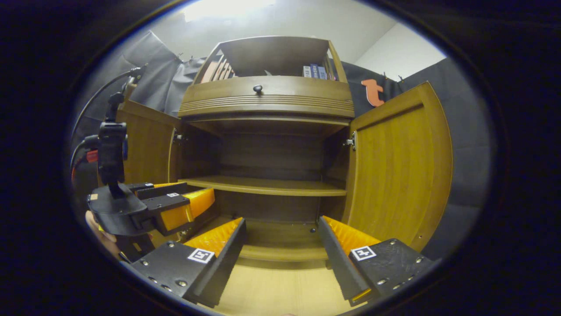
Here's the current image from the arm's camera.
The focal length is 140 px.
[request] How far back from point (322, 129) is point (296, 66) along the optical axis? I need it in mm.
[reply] 236
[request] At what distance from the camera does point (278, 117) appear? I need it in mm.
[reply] 348
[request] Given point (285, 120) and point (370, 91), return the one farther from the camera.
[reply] point (370, 91)
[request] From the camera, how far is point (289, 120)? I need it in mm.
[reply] 351
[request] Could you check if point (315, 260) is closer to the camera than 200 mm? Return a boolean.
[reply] False
